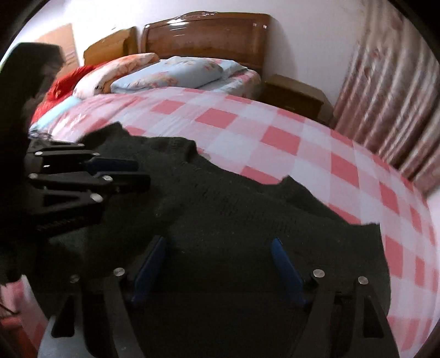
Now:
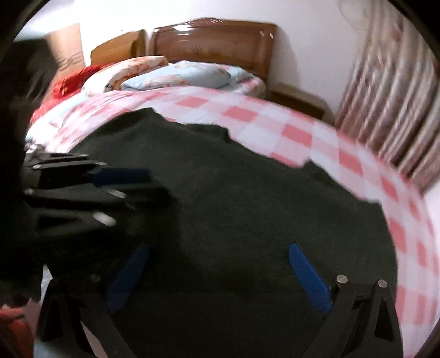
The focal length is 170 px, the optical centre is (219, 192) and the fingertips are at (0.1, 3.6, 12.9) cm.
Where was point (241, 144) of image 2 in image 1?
[208, 159]
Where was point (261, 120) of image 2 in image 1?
[240, 123]
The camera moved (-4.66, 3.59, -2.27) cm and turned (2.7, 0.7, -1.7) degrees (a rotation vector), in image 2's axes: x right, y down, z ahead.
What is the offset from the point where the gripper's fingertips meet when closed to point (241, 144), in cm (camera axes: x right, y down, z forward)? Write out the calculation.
In image 1: (208, 159)
Lens distortion: small
Without the rotation = (208, 159) rotated by (-2.7, -0.7, 1.7) degrees = (207, 167)
Disparity in x = 207 − 241 = -34 px
Pixels from centre = 207 − 219 = -12 px
Depth = (focal length × move right − pixels from centre × move ahead) ÷ disparity = (170 × (-4.66) − (-12) × (-2.27)) ÷ (-34) = (-792.2 − 27.24) ÷ (-34) = -819.44 ÷ (-34) = 24.1 cm
Right of the camera ≈ 3.3 cm
Down from the camera ≈ -7.0 cm
From the fingertips = (right, down, depth) − fingertips = (3.3, -7.0, 24.1) − (0.1, 3.6, 12.9) = (3.2, -10.6, 11.2) cm
Would the fingertips close on that exact spot? no
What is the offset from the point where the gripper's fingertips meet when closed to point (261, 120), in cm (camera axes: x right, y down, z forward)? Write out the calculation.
In image 1: (240, 123)
Lens distortion: too large to triangulate
Estimated depth ≈ 30.2 cm
Right of the camera ≈ 8.3 cm
Down from the camera ≈ -14.0 cm
From the fingertips = (right, down, depth) − fingertips = (8.3, -14.0, 30.2) − (0.1, 3.6, 12.9) = (8.2, -17.6, 17.3) cm
Would the fingertips close on that exact spot? no
